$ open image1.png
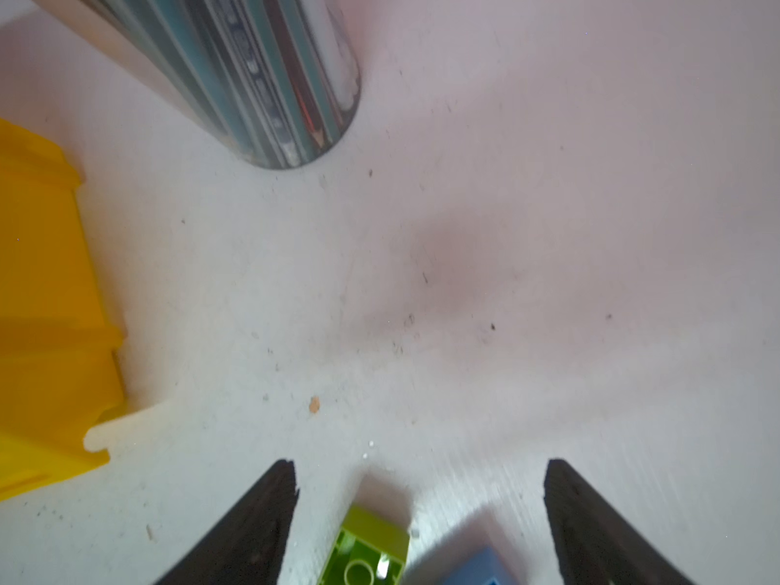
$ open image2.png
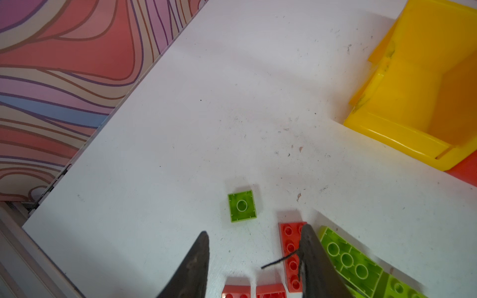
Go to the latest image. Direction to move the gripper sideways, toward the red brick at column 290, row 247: right.
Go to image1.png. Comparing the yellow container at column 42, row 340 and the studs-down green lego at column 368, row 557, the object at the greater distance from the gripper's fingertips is the yellow container.
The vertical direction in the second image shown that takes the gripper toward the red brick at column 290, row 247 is down.
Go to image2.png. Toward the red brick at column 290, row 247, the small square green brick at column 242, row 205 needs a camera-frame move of 5.4 cm right, 3.9 cm down and 1.8 cm back.
